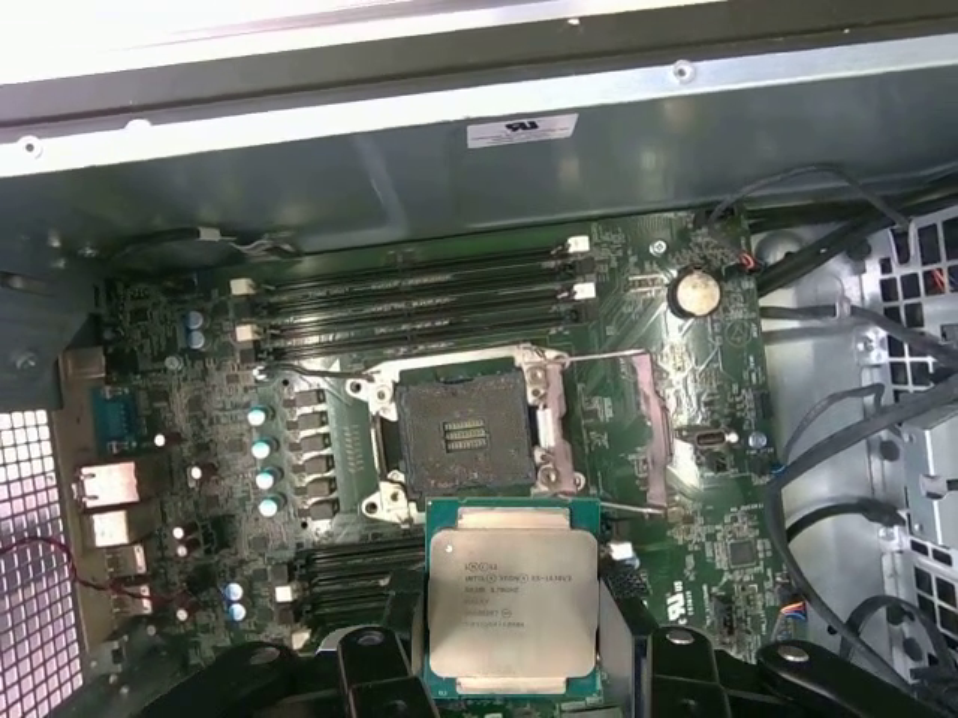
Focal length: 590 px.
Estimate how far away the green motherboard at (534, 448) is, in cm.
27.6
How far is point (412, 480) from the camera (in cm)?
27.2
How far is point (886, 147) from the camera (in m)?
0.217
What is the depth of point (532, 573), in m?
0.144
